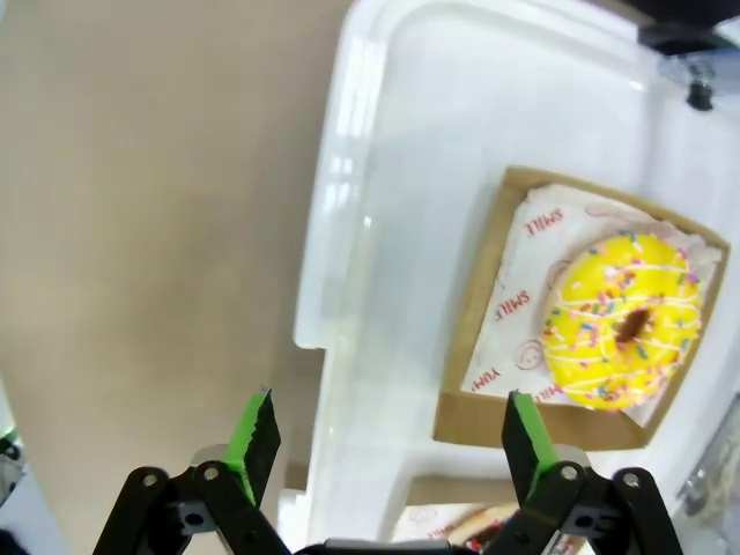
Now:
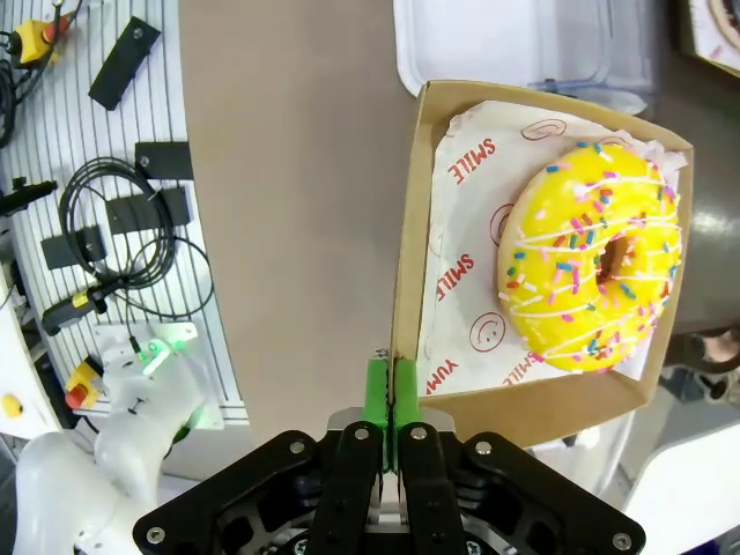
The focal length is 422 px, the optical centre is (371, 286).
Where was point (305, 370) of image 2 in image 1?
[103, 433]
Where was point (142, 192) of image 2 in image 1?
out of view
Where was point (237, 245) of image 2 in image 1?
[12, 171]
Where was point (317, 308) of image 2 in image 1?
[119, 327]
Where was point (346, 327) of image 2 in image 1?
[169, 381]
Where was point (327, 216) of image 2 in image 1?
[158, 130]
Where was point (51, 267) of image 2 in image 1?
out of view
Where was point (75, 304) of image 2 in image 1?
out of view
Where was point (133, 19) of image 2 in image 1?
out of view
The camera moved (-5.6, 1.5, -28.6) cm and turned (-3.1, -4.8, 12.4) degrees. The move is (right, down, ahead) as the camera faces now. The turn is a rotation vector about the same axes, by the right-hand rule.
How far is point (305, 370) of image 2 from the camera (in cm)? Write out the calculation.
In image 1: (103, 433)
Lens distortion: too large to triangulate
Estimated depth ~ 55.2 cm
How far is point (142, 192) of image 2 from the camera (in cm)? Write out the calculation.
In image 1: out of view, so can't triangulate
Estimated depth ~ 58.8 cm
